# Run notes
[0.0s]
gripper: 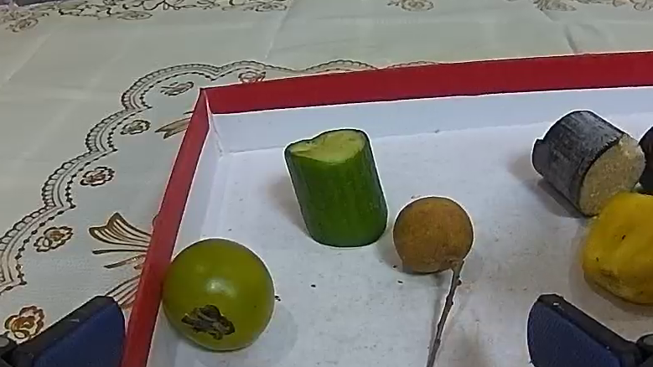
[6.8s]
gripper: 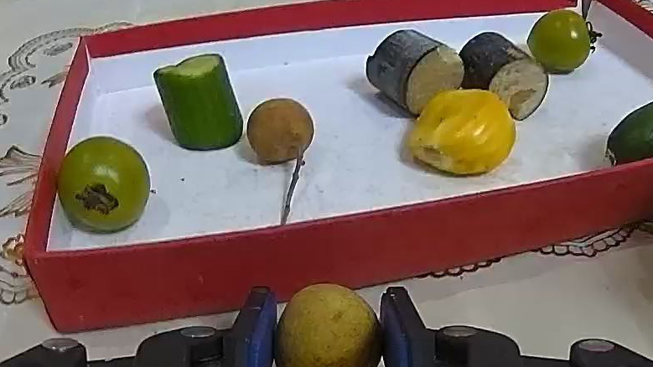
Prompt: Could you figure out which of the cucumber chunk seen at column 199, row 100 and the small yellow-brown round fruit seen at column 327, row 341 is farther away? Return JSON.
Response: {"estimate": "cucumber chunk"}

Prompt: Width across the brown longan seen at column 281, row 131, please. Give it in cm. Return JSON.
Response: {"estimate_cm": 2.9}

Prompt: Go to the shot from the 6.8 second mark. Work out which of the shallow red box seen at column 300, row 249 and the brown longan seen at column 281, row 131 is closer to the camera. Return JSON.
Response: {"estimate": "shallow red box"}

